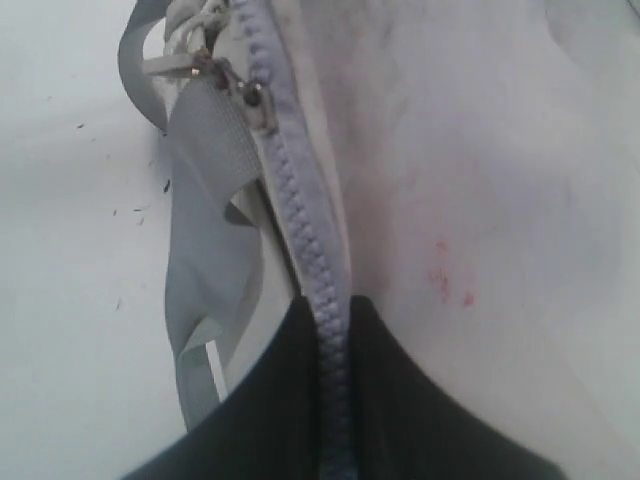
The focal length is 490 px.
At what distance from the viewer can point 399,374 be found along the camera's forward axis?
8.3cm

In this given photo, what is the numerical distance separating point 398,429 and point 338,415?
3.4 cm

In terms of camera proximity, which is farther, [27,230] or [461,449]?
[27,230]

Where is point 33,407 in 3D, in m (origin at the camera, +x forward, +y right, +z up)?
(0.288, -0.165, -0.110)

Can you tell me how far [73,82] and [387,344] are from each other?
339 mm

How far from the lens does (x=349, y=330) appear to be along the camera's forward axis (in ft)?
0.327

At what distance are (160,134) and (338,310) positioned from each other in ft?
0.881

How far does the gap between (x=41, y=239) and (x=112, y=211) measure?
0.047 m

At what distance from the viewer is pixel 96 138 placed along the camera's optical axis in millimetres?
338

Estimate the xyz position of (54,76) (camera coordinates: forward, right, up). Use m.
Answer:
(0.353, -0.187, 0.100)

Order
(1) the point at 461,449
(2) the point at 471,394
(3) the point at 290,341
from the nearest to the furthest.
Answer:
(1) the point at 461,449 → (3) the point at 290,341 → (2) the point at 471,394

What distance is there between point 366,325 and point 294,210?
28 millimetres

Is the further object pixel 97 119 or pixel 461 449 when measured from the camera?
pixel 97 119

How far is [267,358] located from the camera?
3.55 inches

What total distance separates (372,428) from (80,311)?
28.4cm

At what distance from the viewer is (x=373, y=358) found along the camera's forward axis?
0.088 m

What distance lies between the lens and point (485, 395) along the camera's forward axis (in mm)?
270

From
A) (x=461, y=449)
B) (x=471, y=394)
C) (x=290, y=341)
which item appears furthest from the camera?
(x=471, y=394)

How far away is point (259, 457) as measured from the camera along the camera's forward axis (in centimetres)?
6.1

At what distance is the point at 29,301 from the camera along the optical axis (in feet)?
1.006

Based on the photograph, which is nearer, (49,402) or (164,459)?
(164,459)

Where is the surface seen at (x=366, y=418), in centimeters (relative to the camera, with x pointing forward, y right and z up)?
(7.0, 0.7, -2.9)

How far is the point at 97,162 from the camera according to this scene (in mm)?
333
